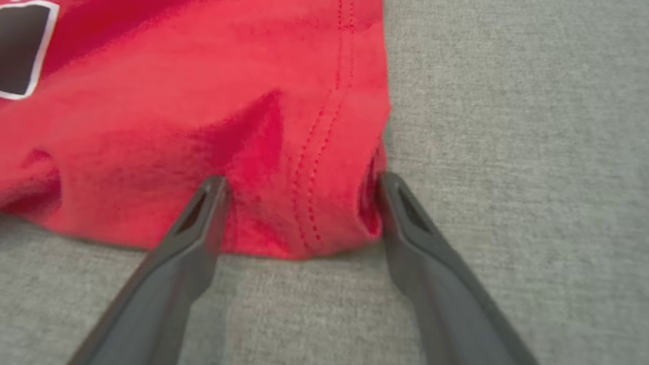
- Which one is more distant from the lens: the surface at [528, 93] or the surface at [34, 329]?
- the surface at [528, 93]
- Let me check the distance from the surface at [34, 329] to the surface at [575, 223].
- around 5.6in
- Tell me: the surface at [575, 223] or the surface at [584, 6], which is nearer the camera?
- the surface at [575, 223]
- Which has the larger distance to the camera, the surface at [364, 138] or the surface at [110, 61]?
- the surface at [110, 61]
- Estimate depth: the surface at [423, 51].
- around 5.7in
